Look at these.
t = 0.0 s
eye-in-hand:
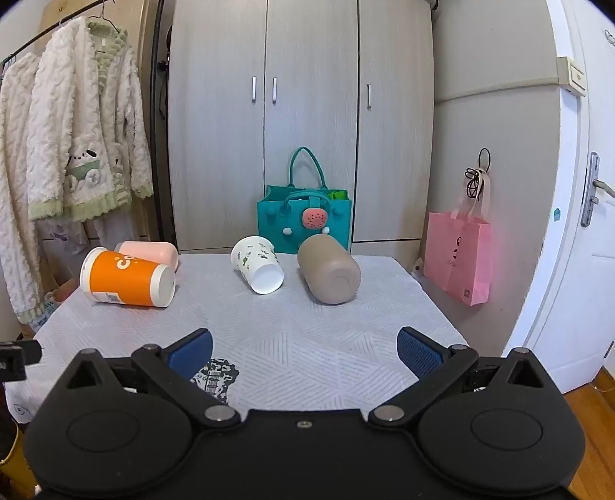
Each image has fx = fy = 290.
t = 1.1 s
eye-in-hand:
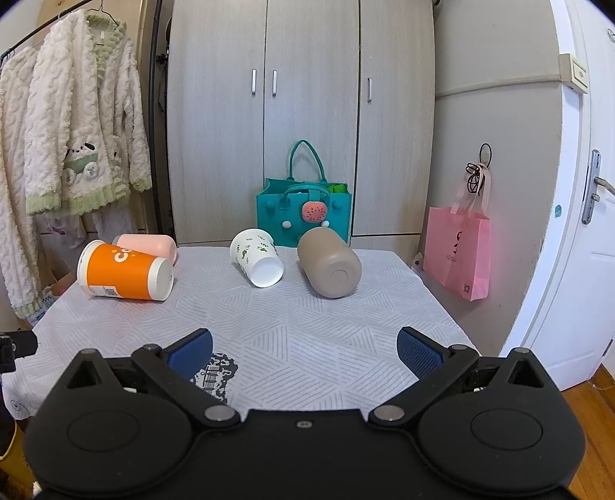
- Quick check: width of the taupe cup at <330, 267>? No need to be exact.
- 3 in.
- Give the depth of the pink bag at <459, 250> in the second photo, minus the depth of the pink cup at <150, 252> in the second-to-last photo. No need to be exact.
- 16 in.
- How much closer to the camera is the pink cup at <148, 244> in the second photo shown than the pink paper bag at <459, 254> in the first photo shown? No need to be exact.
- 16 in.
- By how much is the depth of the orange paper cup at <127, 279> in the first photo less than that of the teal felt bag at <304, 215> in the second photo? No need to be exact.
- 20 in.
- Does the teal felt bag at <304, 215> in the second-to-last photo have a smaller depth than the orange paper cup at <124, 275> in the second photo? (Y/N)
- N.
